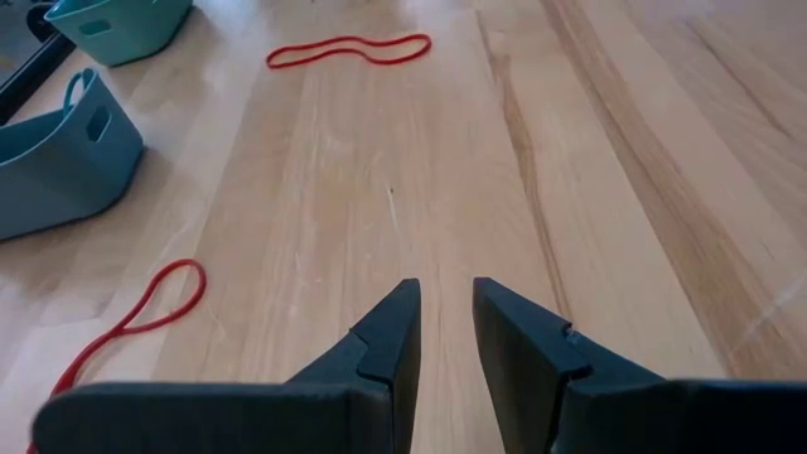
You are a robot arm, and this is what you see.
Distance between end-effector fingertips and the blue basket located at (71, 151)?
My estimate: 26 cm.
